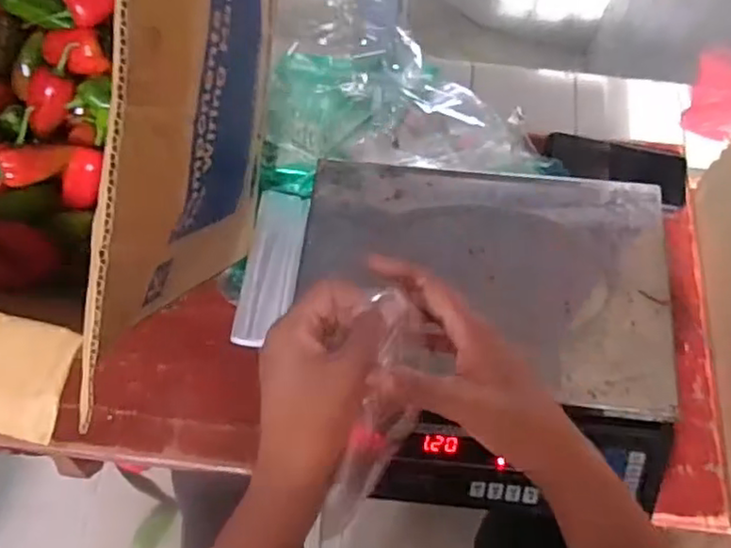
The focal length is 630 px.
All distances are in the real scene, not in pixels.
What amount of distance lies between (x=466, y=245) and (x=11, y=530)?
0.862 m

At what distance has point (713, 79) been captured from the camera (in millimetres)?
1247

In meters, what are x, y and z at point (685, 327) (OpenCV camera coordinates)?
(0.350, 0.058, 0.694)

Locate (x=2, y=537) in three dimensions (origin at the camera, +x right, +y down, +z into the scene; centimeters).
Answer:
(-56.6, 41.0, 98.7)

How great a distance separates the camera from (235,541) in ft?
1.083

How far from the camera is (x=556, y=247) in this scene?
599 millimetres

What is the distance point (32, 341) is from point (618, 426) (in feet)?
1.532

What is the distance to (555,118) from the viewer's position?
1.253 meters

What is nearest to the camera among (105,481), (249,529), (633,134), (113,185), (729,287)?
(113,185)

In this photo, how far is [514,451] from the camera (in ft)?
1.169

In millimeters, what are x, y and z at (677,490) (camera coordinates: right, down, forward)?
(308, 213, 625)

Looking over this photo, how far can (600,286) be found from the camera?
579 millimetres

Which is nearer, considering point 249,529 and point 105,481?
point 249,529

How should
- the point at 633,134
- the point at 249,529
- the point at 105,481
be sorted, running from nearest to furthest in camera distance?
the point at 249,529, the point at 105,481, the point at 633,134

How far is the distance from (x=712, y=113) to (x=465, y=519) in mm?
886

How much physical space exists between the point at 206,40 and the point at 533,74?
1038mm

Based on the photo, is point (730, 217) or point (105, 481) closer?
point (730, 217)

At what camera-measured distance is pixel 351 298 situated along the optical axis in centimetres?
38.5

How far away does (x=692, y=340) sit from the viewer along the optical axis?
68.5cm

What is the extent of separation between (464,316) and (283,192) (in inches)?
16.82

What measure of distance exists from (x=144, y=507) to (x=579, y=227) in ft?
2.707

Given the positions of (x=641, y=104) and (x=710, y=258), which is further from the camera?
(x=641, y=104)

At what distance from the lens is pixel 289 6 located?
67.2 centimetres
